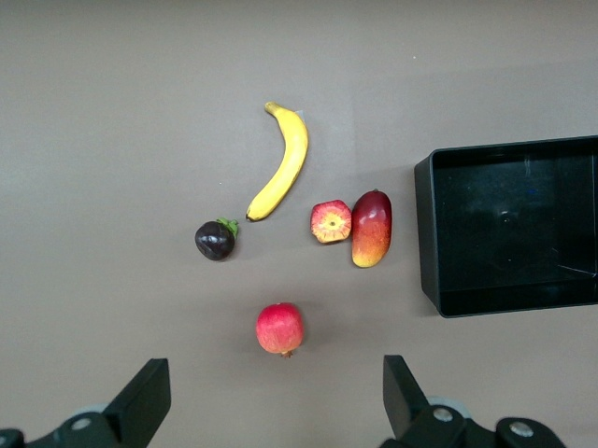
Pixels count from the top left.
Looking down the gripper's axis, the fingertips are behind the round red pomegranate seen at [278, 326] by 39 centimeters.
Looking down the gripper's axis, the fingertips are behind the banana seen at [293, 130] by 41 centimeters.
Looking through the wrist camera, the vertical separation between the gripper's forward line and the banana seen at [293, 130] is 18 centimeters up.
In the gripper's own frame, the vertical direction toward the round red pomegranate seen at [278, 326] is down.
